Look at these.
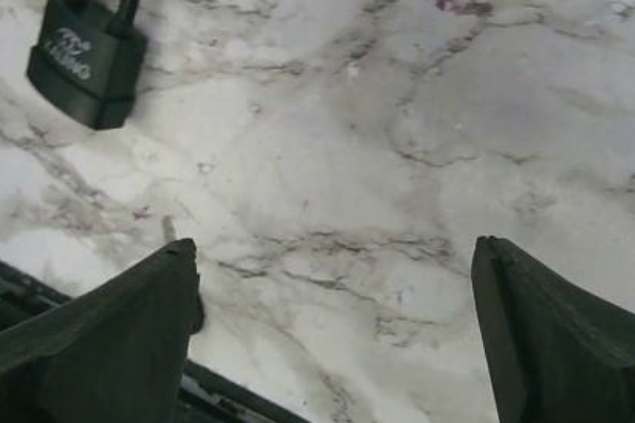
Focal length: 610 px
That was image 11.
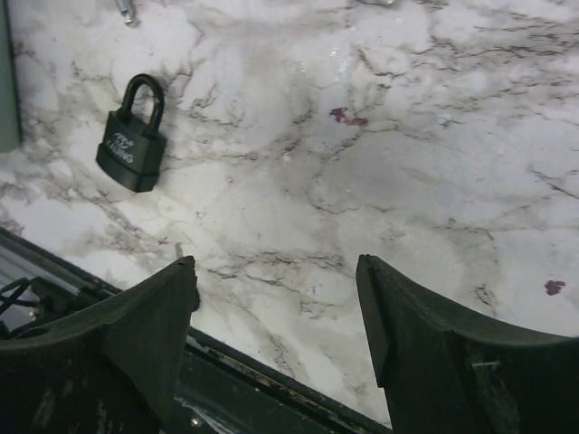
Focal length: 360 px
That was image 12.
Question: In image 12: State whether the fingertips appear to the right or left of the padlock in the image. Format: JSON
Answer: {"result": "right"}

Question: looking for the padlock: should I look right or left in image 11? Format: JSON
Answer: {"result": "left"}

